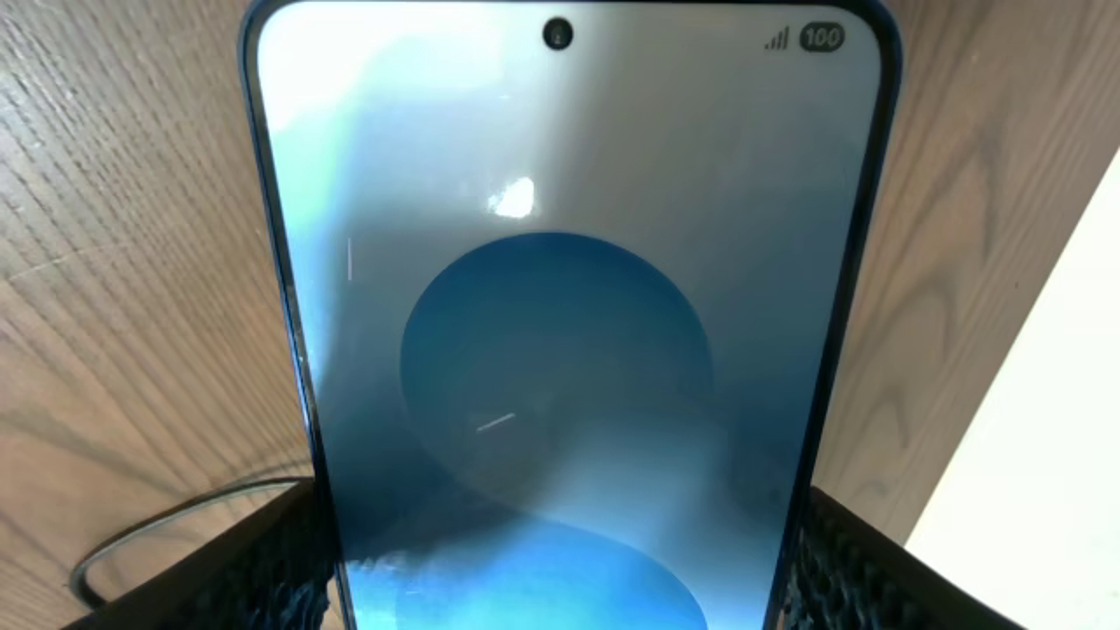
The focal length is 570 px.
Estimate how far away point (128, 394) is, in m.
0.239
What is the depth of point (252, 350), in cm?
24.3
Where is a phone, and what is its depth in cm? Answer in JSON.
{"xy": [569, 175], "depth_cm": 7.0}
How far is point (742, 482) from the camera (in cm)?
8.5
